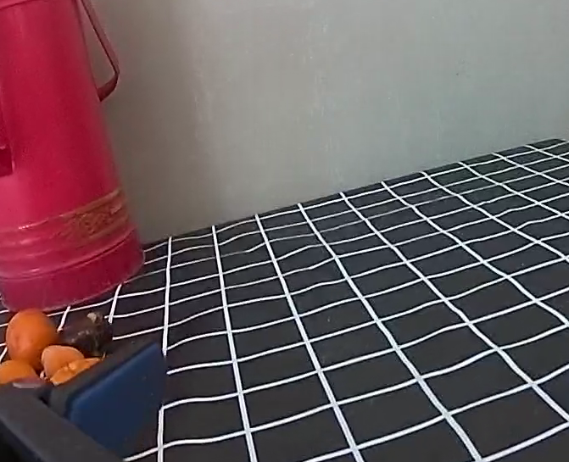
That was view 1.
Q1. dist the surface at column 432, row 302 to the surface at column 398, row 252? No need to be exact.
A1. 9 cm.

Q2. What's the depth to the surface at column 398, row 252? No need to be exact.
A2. 47 cm.

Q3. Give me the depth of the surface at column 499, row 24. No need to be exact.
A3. 66 cm.

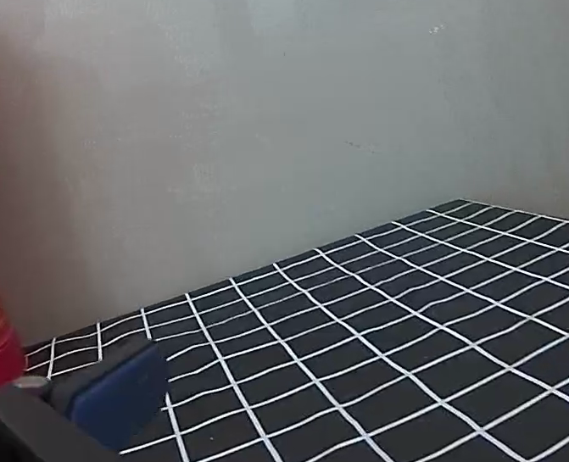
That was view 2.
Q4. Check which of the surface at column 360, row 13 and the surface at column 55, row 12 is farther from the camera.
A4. The surface at column 360, row 13.

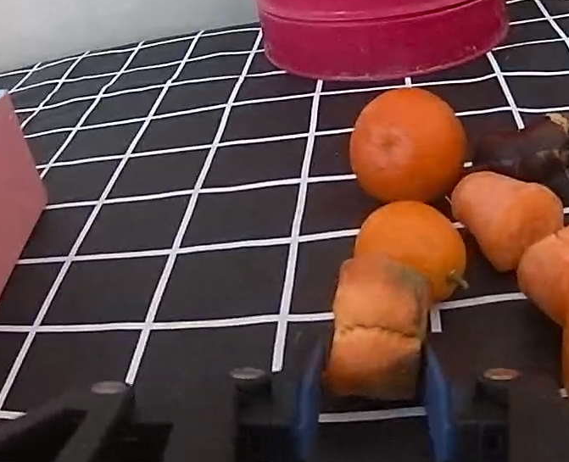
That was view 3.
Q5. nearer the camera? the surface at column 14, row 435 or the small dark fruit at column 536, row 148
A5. The surface at column 14, row 435.

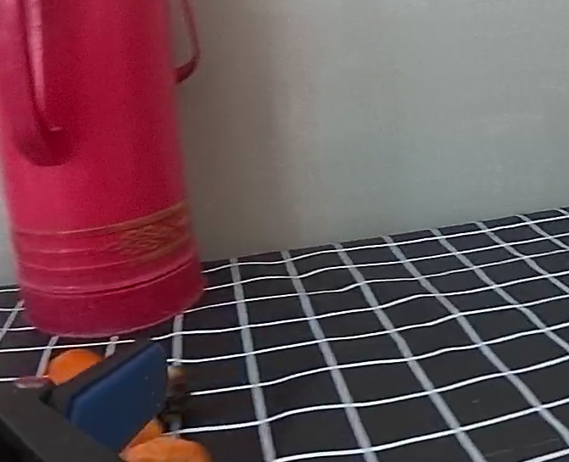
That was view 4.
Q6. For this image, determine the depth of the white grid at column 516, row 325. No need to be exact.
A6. 38 cm.

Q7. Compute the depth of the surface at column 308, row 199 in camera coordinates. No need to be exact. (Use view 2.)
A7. 65 cm.

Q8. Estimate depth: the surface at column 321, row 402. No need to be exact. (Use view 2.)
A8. 35 cm.

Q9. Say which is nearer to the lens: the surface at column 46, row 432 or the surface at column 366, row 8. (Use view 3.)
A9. The surface at column 46, row 432.

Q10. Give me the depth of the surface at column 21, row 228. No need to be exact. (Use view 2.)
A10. 57 cm.

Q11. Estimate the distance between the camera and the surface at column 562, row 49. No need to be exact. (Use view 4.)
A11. 56 cm.

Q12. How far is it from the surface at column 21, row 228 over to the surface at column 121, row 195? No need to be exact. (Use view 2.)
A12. 10 cm.

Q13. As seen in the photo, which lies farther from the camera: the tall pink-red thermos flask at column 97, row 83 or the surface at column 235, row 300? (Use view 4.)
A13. The surface at column 235, row 300.

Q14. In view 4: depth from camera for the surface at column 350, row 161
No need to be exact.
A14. 56 cm.

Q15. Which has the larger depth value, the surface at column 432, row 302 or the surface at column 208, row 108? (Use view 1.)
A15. The surface at column 208, row 108.

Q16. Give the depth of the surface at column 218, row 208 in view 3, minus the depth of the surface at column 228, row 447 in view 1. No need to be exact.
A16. -4 cm.

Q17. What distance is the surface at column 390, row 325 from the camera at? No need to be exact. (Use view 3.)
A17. 14 cm.

